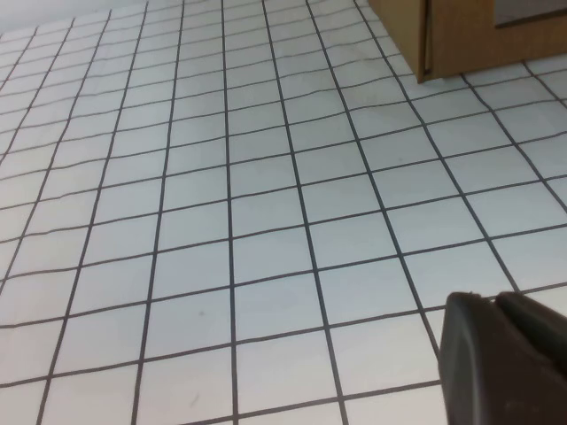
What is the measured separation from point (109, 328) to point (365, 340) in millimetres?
54

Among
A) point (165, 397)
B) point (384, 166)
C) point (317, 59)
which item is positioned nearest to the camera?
point (165, 397)

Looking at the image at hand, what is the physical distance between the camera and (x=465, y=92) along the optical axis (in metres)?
0.160

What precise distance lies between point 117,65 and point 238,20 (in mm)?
55

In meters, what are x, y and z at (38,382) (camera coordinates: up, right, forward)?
(-0.032, -0.047, 0.107)

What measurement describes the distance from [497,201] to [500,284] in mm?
25

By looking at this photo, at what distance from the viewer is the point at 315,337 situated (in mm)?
104

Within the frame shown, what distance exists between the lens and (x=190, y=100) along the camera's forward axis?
18.5cm

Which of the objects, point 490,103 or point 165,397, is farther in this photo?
point 490,103

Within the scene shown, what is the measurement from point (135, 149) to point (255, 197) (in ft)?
0.163

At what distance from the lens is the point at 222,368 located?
0.102m

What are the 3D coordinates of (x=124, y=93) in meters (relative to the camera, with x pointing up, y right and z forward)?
(0.046, -0.056, 0.198)

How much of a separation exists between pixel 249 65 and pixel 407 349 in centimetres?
13.3

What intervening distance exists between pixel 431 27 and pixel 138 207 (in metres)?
0.095

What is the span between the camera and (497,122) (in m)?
0.147

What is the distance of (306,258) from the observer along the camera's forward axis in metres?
0.120

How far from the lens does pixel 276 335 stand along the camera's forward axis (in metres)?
0.106

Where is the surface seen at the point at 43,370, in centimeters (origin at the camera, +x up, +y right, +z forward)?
(-3.0, -4.7, 10.9)

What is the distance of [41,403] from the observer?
10.3cm

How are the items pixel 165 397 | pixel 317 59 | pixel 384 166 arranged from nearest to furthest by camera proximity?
pixel 165 397 < pixel 384 166 < pixel 317 59

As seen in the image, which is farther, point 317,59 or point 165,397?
point 317,59

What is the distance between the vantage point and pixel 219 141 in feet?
0.534
